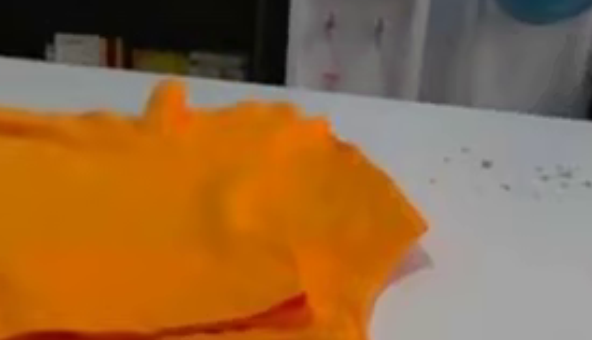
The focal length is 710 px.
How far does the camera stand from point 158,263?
335 mm

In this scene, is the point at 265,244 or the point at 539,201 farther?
the point at 539,201

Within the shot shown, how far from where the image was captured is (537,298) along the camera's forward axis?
1.091ft

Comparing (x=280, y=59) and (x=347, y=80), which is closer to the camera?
(x=347, y=80)

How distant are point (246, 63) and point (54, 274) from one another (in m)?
1.623

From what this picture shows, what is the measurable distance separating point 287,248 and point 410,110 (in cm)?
30.9

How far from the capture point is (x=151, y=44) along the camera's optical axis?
199.0 centimetres

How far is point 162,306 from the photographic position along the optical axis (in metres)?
0.298

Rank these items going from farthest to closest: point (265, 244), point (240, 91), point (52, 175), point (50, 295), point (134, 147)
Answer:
point (240, 91), point (134, 147), point (52, 175), point (265, 244), point (50, 295)

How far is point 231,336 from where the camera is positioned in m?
0.280

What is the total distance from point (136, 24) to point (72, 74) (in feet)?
4.479

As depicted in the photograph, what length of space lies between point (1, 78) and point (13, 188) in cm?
26.5

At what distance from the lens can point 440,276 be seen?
34.8 cm

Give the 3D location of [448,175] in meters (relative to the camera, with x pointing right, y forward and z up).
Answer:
(0.104, 0.480, -0.004)

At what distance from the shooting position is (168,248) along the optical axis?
350mm

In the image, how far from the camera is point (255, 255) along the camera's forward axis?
1.113 feet

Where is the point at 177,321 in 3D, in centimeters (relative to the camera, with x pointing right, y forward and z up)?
(-4.9, 28.7, -6.3)

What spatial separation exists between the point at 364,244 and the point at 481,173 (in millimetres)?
163

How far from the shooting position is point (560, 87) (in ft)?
6.256

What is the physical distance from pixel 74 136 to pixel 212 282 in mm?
214

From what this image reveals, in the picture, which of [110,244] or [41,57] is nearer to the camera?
[110,244]

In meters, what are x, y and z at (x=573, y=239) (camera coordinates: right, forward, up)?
(0.158, 0.395, -0.040)

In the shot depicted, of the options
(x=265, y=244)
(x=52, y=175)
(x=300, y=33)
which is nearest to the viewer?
(x=265, y=244)
